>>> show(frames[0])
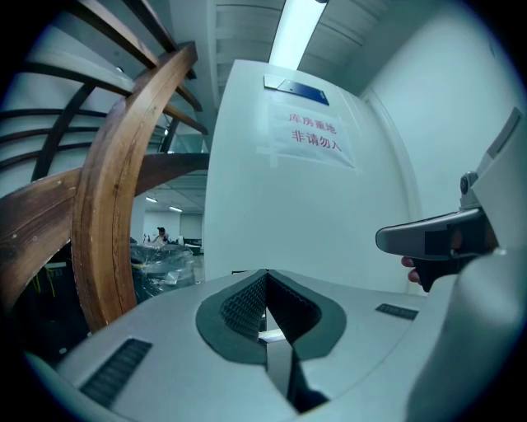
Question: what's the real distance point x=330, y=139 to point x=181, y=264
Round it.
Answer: 1.13 metres

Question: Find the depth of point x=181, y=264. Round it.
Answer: 0.78 metres

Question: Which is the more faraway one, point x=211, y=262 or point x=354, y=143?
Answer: point x=354, y=143

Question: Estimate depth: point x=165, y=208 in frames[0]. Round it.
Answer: 3.24 metres

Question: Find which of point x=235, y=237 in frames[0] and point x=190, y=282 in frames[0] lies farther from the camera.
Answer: point x=190, y=282 in frames[0]

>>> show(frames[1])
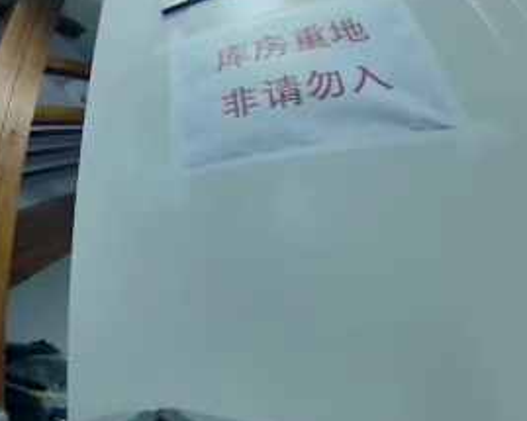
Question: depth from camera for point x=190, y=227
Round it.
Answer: 0.29 metres

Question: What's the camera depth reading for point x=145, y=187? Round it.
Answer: 0.32 metres

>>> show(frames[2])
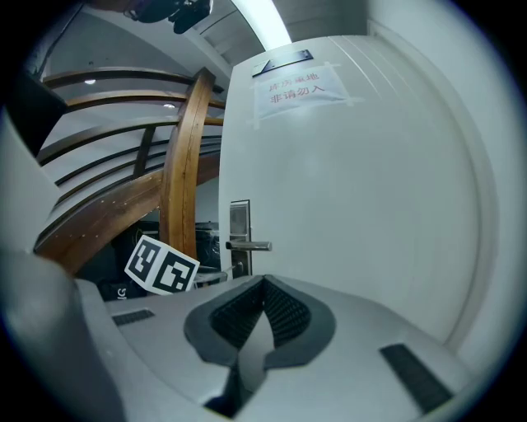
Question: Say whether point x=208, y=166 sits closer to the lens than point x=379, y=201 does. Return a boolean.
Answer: false

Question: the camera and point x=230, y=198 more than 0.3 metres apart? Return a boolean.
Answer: true

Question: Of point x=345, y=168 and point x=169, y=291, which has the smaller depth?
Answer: point x=169, y=291

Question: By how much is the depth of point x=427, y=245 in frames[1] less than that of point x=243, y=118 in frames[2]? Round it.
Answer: 0.13 metres

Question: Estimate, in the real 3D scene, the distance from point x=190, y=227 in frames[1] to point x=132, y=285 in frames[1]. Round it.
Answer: 0.09 metres

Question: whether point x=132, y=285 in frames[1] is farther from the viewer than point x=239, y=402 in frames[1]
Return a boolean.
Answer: true

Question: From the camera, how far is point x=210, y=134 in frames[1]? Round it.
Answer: 0.33 metres

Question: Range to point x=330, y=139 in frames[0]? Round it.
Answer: 0.35 metres

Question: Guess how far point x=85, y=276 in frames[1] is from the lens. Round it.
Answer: 0.30 metres

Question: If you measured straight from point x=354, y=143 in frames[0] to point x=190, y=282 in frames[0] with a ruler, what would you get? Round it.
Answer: 1.34 metres

